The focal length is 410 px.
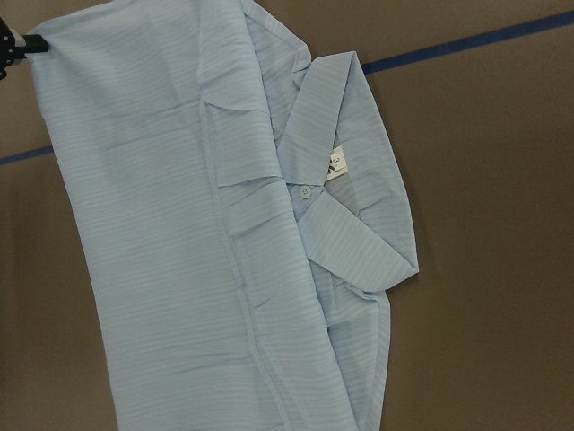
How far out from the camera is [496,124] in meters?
0.322

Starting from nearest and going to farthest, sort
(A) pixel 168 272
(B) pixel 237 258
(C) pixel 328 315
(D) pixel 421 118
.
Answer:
(D) pixel 421 118 → (C) pixel 328 315 → (B) pixel 237 258 → (A) pixel 168 272

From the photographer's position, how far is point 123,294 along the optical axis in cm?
45.9

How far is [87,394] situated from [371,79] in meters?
0.471

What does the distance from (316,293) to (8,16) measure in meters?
0.604

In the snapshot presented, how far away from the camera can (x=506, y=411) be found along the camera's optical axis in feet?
1.018

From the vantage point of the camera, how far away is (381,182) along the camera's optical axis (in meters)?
0.355

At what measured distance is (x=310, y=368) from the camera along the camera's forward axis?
356mm

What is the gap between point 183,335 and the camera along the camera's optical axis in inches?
16.75

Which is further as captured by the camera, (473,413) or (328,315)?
(328,315)

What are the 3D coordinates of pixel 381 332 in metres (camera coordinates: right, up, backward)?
(0.079, -0.100, -0.351)

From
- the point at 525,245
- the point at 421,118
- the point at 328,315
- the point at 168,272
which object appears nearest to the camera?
the point at 525,245

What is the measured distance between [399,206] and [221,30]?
0.260 m

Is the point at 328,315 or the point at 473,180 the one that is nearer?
the point at 473,180

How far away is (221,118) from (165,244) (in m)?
0.147

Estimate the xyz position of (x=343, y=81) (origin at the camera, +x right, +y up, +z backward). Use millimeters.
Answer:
(49, 119, -371)

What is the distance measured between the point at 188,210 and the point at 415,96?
0.818ft

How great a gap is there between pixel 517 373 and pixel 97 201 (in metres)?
0.450

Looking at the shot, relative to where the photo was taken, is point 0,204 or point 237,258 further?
point 0,204

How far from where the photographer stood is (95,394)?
1.586ft

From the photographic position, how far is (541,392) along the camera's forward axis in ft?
0.988

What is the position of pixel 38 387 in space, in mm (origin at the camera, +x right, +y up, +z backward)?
(-319, -221, -526)

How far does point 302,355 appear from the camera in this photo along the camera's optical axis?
1.181 ft
